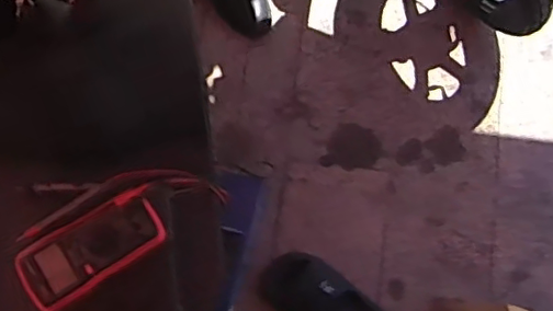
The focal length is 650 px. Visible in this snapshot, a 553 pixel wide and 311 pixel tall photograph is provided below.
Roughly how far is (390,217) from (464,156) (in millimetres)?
181

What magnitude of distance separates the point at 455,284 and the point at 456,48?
1.454ft

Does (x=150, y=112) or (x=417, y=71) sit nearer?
(x=150, y=112)

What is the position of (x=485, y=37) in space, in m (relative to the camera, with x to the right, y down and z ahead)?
(0.396, -0.224, 1.212)

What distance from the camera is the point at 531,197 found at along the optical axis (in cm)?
116.4

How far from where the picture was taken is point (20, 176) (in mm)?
910

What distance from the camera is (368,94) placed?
123.0cm

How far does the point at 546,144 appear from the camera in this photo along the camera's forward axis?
1.189 meters

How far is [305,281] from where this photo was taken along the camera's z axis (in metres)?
1.101

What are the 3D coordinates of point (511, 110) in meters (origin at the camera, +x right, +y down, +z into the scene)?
(0.446, -0.086, 1.211)

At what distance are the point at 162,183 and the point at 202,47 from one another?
16.06 inches

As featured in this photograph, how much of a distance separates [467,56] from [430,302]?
46.8 cm

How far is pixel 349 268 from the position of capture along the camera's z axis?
116.3cm

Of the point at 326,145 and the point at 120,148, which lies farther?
the point at 326,145

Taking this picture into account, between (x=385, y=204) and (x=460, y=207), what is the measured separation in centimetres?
13.5

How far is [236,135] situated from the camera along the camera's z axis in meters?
1.201

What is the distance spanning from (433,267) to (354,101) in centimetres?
34.2

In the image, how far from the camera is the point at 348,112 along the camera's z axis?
122.4 centimetres

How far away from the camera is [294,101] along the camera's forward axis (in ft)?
4.014

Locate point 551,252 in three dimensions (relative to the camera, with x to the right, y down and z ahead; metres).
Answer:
(0.489, 0.173, 1.136)

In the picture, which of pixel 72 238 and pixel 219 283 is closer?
pixel 72 238

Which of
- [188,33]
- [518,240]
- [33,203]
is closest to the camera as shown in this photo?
[188,33]

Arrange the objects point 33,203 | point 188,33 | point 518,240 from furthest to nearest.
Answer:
point 518,240, point 33,203, point 188,33
